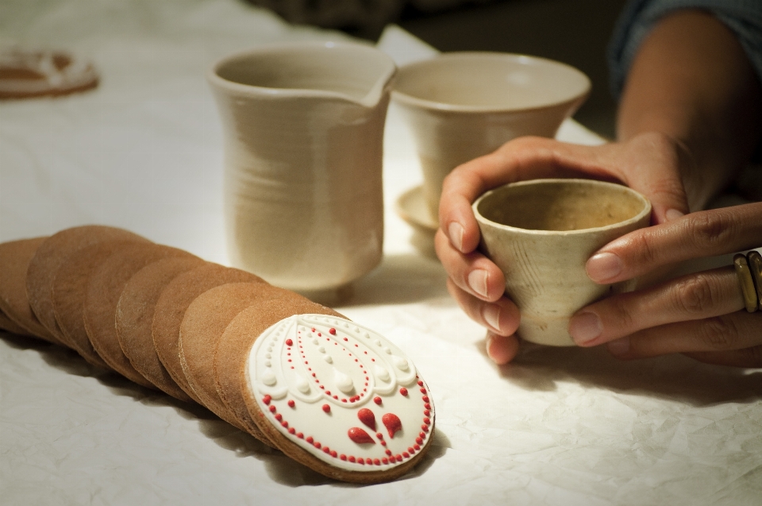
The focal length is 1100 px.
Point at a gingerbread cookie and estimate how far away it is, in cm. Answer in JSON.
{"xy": [339, 399], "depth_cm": 39.5}
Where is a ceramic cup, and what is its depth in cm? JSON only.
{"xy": [305, 161], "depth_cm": 46.9}
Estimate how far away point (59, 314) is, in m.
0.446
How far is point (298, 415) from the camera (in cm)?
38.6
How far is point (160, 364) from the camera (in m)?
0.425
